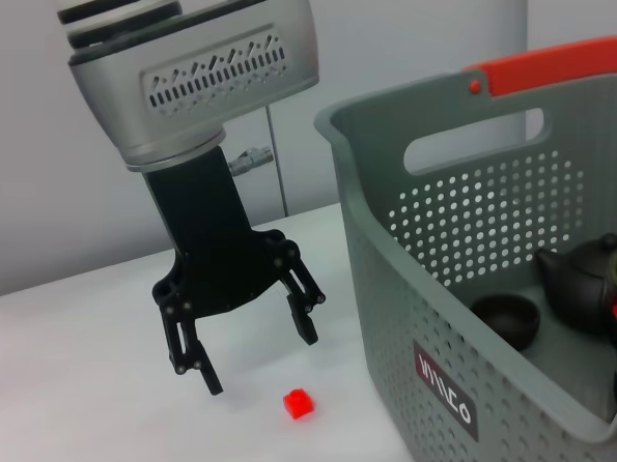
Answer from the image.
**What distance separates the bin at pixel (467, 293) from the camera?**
about 0.490 m

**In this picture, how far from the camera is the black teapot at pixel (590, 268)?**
about 0.444 m

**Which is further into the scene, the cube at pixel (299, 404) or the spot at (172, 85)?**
the cube at pixel (299, 404)

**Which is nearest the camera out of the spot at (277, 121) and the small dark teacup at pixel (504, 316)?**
the small dark teacup at pixel (504, 316)

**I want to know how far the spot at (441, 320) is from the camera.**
about 0.266 m

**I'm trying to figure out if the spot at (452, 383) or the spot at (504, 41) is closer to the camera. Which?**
the spot at (452, 383)

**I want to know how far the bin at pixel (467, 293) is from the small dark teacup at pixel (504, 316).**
about 0.037 m

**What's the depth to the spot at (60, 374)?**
about 0.512 m

